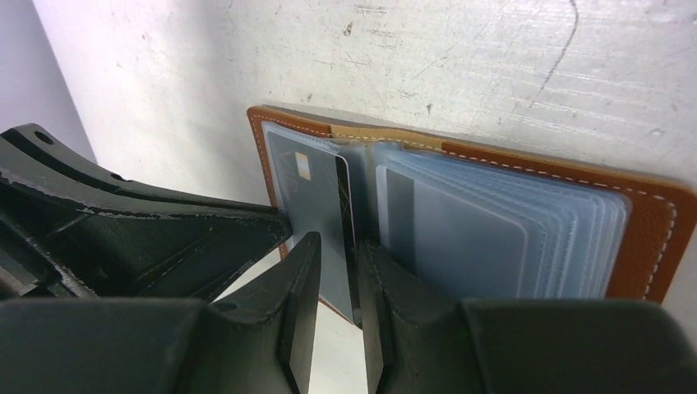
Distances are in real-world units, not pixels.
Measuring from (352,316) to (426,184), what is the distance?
90 millimetres

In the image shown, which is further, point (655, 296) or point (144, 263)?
point (144, 263)

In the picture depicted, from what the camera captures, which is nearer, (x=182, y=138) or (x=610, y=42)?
(x=610, y=42)

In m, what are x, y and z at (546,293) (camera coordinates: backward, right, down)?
(-0.084, 0.048, 0.023)

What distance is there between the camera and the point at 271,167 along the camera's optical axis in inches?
6.78

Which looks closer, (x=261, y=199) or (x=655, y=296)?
(x=655, y=296)

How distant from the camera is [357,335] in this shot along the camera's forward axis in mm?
191

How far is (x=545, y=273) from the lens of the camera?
0.270 feet

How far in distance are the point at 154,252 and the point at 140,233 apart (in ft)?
0.04

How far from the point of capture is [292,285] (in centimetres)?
8.8

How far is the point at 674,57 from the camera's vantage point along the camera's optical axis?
6.8cm

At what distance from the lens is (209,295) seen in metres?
0.17

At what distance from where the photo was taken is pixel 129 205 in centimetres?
14.3

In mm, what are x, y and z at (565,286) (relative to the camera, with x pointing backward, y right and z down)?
(-83, 51, 21)

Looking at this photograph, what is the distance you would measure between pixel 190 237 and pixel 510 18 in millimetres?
144

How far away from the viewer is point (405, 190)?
109 mm

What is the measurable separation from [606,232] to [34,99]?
617 millimetres

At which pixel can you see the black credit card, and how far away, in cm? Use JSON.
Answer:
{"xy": [316, 205], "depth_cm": 15.3}
